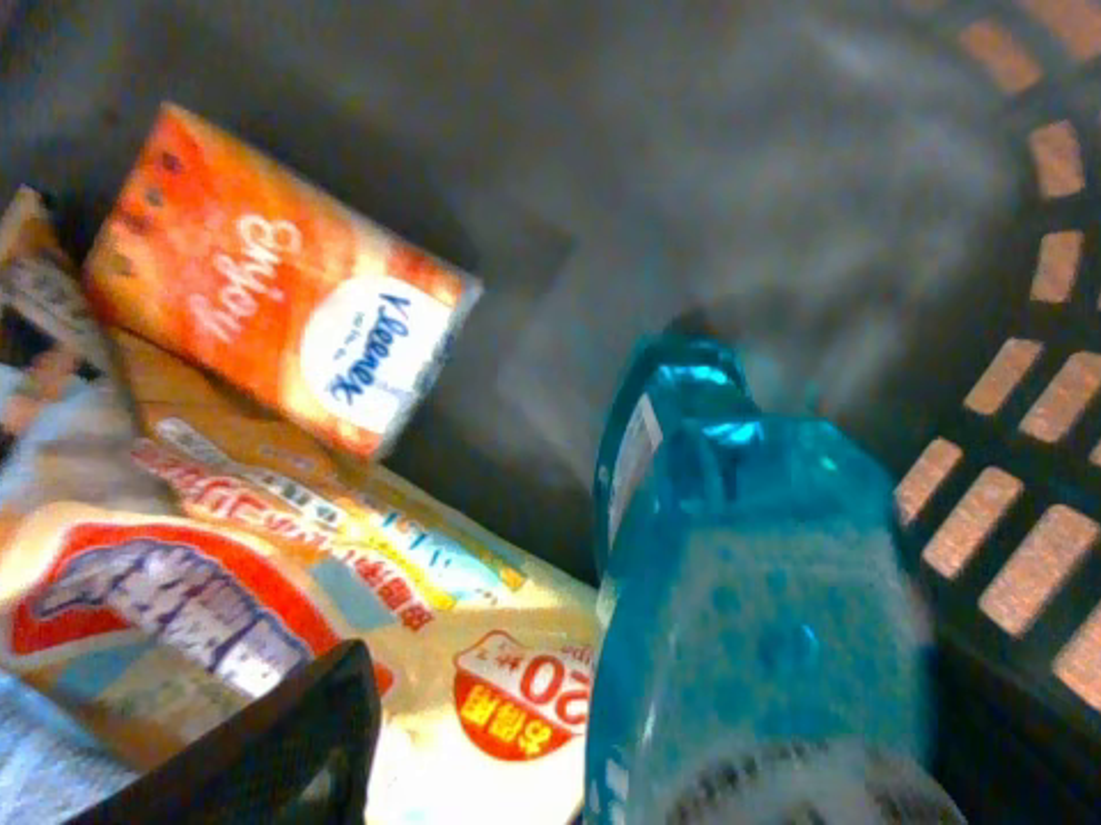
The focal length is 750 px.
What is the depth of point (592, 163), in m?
0.191
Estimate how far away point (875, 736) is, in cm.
7.0
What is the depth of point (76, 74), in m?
0.174
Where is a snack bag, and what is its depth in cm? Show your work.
Pixel: (248, 276)
Opposite edges: (119, 199), (431, 375)
Apparent span = √((431 - 119)² + (375 - 199)²) = 358 px
Real span ≈ 7.6 cm
Distance = focal length × real span / apparent span = 750 × 7.6 / 358 = 15.9 cm
